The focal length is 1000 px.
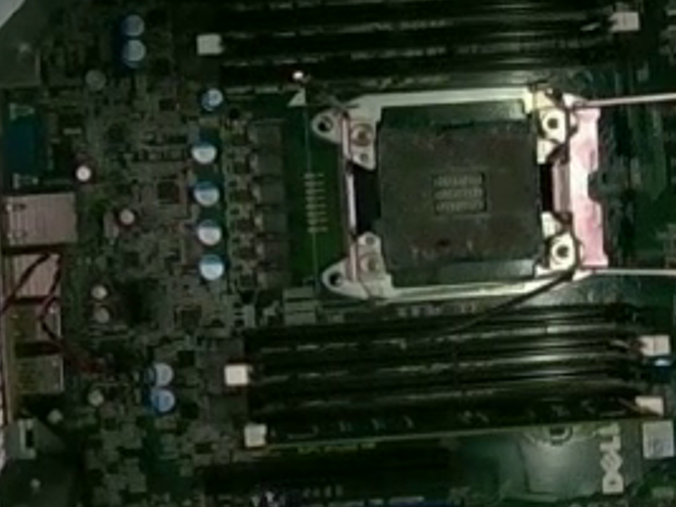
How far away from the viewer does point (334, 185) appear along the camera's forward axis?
1.203 feet

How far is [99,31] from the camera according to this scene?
0.349m

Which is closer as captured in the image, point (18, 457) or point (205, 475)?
point (18, 457)

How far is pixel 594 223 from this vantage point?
37.4cm

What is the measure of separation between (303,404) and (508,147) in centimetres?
11.9

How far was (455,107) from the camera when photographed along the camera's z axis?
372 mm

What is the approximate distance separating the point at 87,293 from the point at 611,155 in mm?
199

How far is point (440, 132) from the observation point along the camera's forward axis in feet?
1.215

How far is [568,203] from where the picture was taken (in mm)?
376

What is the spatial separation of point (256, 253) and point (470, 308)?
0.080 metres

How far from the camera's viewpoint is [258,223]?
0.360m

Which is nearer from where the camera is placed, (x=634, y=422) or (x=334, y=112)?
(x=334, y=112)

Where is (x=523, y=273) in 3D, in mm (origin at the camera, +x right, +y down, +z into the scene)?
(66, 7, 380)

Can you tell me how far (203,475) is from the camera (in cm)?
36.4

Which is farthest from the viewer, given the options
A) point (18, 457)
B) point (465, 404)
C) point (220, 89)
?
point (465, 404)

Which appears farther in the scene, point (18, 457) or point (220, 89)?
point (220, 89)

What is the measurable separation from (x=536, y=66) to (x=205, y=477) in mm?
191

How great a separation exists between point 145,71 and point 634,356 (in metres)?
0.203

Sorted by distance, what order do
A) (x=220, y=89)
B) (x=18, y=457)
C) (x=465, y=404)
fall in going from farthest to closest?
(x=465, y=404), (x=220, y=89), (x=18, y=457)

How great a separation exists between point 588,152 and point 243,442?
0.161 meters

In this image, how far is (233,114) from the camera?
0.358 meters

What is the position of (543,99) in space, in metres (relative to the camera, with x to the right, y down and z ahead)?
(0.074, -0.057, 0.377)

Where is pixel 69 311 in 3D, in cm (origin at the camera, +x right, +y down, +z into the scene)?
(-9.5, 2.1, 35.0)
